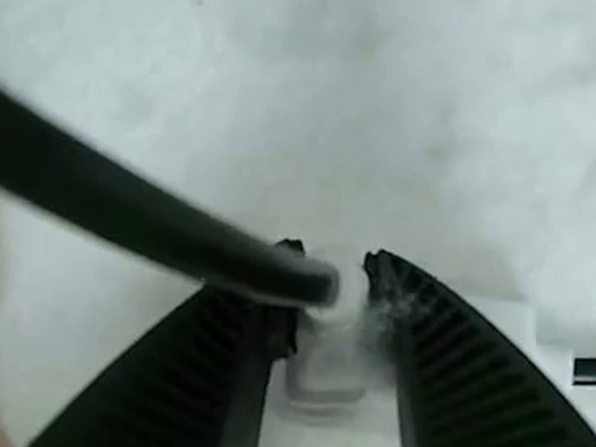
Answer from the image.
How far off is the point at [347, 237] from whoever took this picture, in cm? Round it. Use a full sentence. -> The z-distance from the camera to the point at [347, 237] is 16cm.
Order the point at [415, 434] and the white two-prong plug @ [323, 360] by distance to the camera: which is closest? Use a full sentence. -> Out of the point at [415, 434] and the white two-prong plug @ [323, 360], closest to the camera is the point at [415, 434].
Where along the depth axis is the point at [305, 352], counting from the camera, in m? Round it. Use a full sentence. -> The z-distance from the camera to the point at [305, 352] is 0.13m.
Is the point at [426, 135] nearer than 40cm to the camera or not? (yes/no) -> Yes.
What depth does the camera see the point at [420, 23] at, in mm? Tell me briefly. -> The depth of the point at [420, 23] is 173mm.
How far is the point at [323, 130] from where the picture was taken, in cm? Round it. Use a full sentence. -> The point at [323, 130] has a depth from the camera of 17cm.
